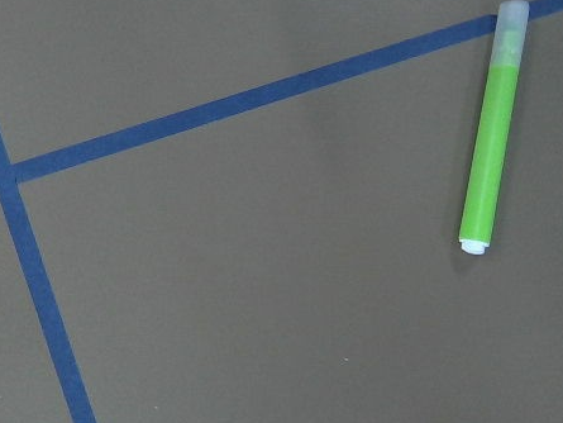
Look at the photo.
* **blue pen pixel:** Blue pen not visible
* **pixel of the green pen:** 492,131
